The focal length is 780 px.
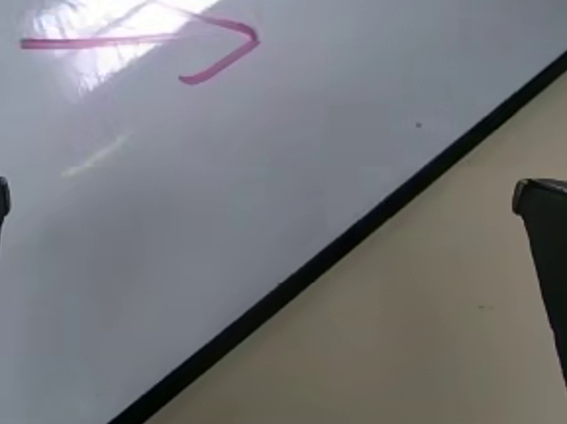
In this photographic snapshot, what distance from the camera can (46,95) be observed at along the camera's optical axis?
0.531 ft

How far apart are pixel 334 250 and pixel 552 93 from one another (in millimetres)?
82

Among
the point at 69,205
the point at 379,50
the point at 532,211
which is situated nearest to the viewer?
the point at 532,211

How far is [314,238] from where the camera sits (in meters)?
0.185

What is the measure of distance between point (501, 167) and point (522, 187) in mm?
100

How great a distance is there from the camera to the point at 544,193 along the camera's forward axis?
0.103 m

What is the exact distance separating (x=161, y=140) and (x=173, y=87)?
0.013m

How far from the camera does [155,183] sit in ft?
0.560

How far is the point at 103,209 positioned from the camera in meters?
0.165

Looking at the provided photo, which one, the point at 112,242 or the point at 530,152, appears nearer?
the point at 112,242

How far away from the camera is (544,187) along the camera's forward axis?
0.104 metres

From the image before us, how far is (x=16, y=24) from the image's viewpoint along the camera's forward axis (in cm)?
16.0

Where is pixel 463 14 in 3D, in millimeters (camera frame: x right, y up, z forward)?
(48, 53, 210)

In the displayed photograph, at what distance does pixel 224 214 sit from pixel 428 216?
0.053m

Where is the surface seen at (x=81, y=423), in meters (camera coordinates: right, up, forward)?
(-0.042, -0.043, 0.160)

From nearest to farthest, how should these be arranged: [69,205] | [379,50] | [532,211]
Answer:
[532,211] → [69,205] → [379,50]

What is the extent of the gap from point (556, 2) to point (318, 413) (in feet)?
0.441

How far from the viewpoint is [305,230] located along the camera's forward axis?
0.184 m

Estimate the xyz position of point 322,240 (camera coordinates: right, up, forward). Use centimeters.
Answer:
(0.9, -0.6, 18.6)

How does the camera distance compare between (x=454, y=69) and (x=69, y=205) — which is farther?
(x=454, y=69)

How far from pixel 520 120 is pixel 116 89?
4.34 inches

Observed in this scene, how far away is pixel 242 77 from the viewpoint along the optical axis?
0.182 metres
